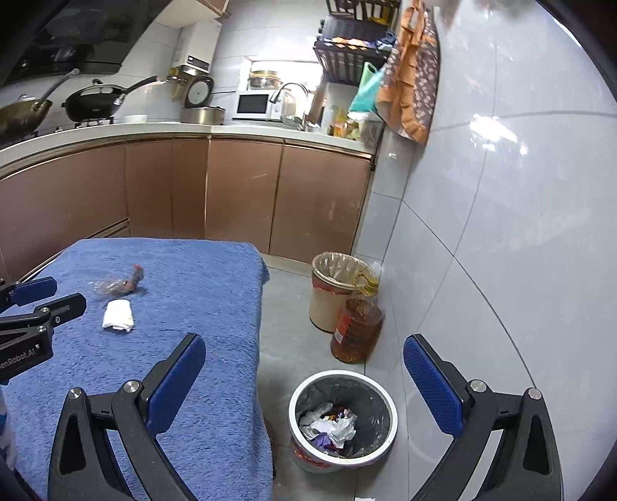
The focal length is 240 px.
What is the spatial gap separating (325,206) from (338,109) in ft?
2.61

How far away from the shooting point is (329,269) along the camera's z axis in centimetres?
107.3

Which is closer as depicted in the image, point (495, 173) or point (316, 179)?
point (495, 173)

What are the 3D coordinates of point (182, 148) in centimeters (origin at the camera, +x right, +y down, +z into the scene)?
(-59.9, -58.6, 94.2)

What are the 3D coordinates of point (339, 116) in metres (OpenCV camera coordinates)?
(0.232, -1.019, 1.357)

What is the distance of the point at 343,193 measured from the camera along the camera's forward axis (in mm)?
1146

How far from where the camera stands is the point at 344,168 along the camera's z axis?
1.08 meters

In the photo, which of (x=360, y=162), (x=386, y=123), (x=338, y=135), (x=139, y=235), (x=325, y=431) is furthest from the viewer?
(x=338, y=135)

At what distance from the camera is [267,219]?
129.0 cm

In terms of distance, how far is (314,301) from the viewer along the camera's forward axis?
100.9 centimetres

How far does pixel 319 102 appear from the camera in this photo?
1.38 meters

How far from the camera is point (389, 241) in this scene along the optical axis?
40.42 inches

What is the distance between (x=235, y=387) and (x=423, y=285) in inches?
19.33

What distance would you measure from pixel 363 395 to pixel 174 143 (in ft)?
4.03

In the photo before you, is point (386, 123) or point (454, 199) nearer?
point (454, 199)

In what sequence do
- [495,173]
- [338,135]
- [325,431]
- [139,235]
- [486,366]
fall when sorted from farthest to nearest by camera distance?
[338,135] > [139,235] > [325,431] > [495,173] > [486,366]

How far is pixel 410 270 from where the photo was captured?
66.6cm

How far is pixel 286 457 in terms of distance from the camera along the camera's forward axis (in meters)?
0.52

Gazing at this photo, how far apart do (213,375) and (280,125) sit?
1681mm

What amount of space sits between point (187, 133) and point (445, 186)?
112.9 cm

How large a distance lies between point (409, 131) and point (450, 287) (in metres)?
0.61

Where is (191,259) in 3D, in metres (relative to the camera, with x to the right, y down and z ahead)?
(-0.257, -0.020, 0.491)
